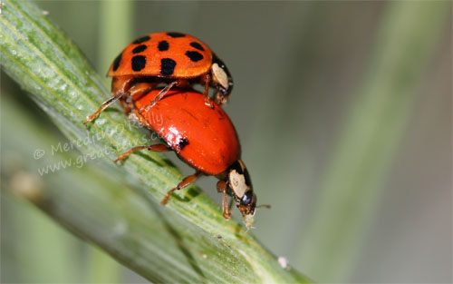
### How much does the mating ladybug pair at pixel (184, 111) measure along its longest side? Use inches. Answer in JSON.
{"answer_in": 0.4}

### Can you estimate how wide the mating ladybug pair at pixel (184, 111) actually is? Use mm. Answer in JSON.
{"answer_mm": 7}

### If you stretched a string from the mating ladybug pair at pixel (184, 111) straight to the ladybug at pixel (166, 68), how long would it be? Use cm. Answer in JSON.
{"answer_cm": 0.3}

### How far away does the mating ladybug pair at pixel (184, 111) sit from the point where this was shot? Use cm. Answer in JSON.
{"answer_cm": 4.2}

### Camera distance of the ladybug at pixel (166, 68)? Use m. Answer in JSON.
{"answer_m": 0.043}

